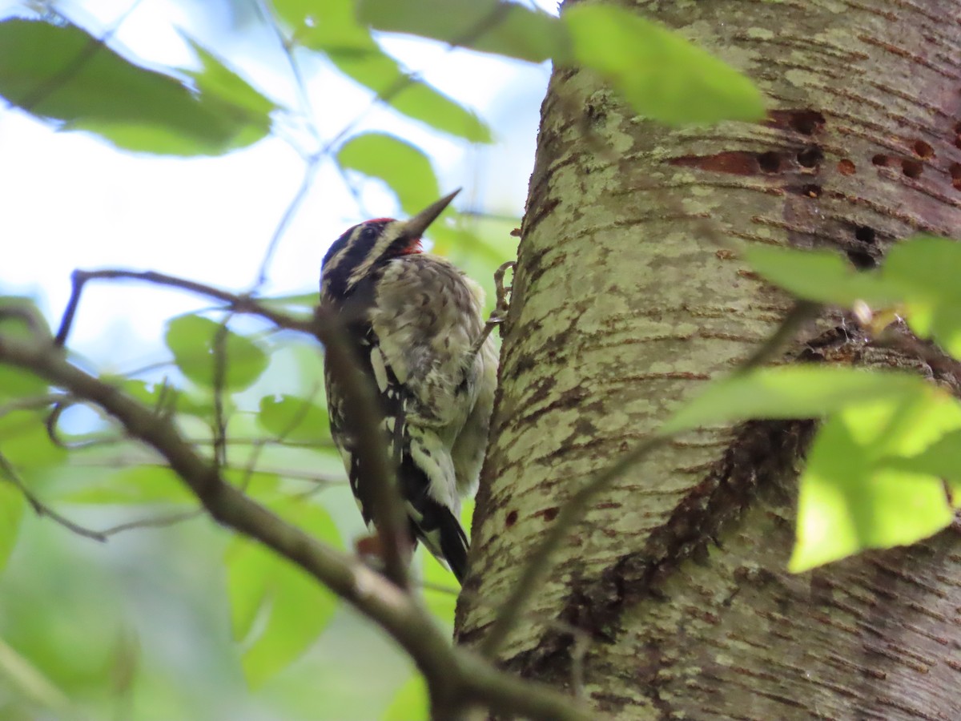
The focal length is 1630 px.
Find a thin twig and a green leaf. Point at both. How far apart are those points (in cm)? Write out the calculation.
Thin twig: at (340, 370), depth ≈ 65.4 cm
Green leaf: at (792, 394), depth ≈ 62.6 cm
Difference across the image ≈ 17.6 cm
Depth difference = 65.4 − 62.6 = 2.8 cm
Total distance = √(difference across the image² + depth difference²) = √(17.6² + 2.8²) = 17.8 cm
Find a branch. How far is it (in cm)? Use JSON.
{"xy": [604, 481], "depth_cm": 67.5}
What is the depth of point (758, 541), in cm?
90.1
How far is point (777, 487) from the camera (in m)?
0.909
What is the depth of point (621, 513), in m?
0.918
